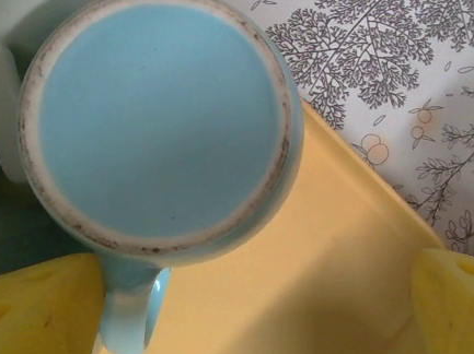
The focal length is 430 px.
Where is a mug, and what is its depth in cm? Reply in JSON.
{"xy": [161, 121], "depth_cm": 9.0}
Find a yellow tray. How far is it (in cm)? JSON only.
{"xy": [309, 299], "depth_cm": 18.6}
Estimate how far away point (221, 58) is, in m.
0.092
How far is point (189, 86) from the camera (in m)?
0.091
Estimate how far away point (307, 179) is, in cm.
19.3
